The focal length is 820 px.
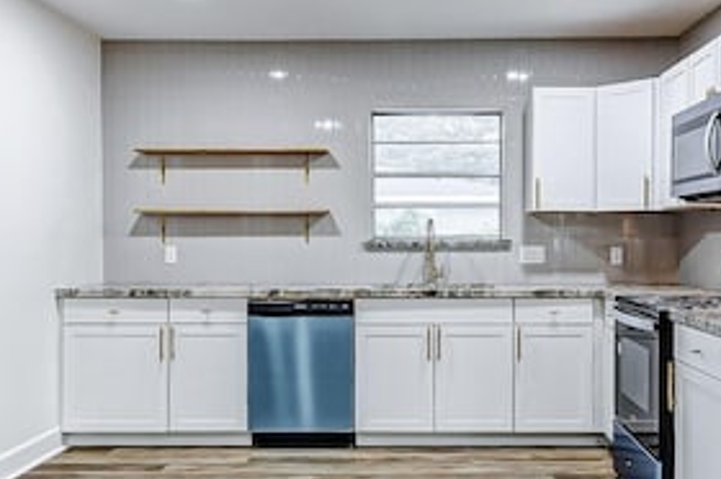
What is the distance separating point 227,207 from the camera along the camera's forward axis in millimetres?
5378

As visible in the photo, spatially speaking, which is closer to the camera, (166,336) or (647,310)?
(647,310)

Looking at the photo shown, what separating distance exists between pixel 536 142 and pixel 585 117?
32 centimetres

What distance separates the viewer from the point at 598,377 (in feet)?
14.9

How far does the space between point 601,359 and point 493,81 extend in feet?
6.11

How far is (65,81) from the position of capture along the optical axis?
4937 mm

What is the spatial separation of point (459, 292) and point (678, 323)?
5.31 ft

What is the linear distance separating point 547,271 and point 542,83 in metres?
1.19

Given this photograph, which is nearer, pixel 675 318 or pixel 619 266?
pixel 675 318

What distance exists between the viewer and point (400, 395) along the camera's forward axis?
468 cm

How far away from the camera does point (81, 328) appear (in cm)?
483

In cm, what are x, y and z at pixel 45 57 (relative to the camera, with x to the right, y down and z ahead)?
(-170, -99, 469)

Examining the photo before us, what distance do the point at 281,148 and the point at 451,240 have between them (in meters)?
1.23

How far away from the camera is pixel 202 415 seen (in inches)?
189

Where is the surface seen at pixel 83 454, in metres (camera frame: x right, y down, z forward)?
(-1.51, 1.19, 4.71)

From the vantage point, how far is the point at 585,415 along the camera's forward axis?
14.9ft

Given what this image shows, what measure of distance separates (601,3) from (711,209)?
1.28 m

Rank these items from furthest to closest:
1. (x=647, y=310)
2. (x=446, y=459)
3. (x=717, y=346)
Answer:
(x=446, y=459) > (x=647, y=310) > (x=717, y=346)

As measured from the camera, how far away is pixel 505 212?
204 inches

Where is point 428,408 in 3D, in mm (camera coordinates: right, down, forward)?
(401, 961, 4659)

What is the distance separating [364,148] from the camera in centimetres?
527

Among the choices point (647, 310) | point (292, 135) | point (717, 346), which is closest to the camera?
point (717, 346)

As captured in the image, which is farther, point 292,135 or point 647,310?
point 292,135
